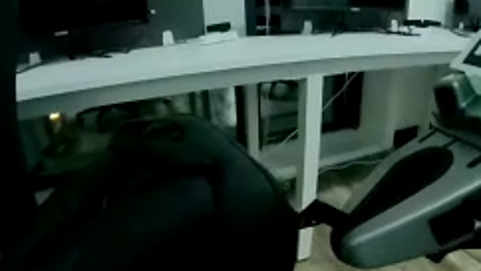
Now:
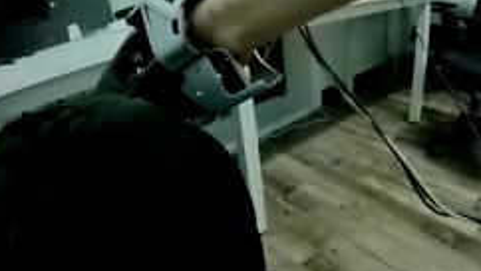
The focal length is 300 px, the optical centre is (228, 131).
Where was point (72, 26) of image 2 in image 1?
[166, 33]
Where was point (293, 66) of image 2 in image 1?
[370, 101]
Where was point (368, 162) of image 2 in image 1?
hidden
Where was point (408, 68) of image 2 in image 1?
out of view
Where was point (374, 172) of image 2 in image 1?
hidden
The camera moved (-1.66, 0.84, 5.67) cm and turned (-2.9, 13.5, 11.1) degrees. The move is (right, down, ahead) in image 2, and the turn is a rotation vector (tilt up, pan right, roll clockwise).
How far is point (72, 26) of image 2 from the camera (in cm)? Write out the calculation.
Match in image 1: (166, 33)
Lens distortion: too large to triangulate
Depth ≈ 102.1 cm
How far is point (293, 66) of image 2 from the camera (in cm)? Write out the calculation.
Match in image 1: (370, 101)
Lens distortion: too large to triangulate
Depth ≈ 198.4 cm
